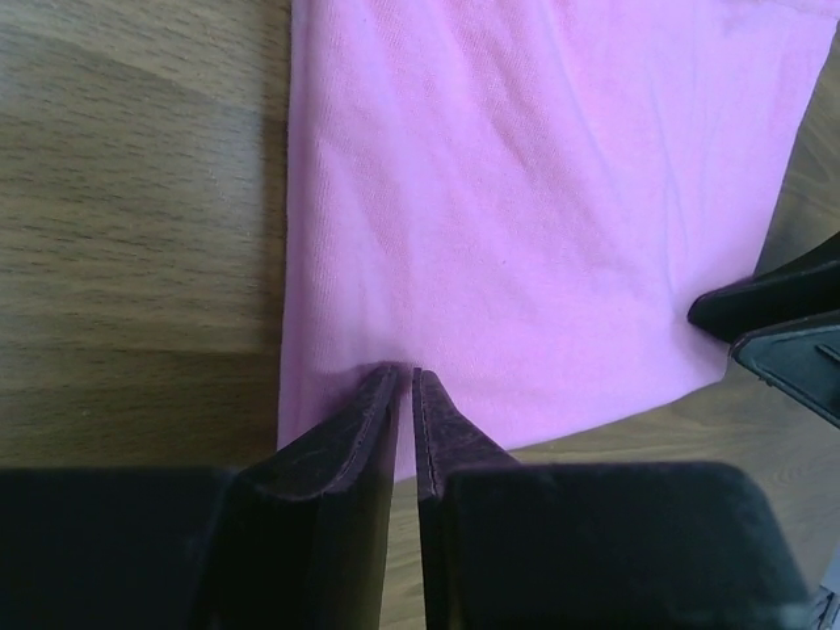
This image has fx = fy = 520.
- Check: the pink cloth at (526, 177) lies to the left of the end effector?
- No.
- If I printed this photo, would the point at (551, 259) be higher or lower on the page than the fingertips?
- Higher.
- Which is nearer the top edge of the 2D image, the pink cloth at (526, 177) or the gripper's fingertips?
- The pink cloth at (526, 177).
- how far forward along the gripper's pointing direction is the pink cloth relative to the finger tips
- 56 millimetres.
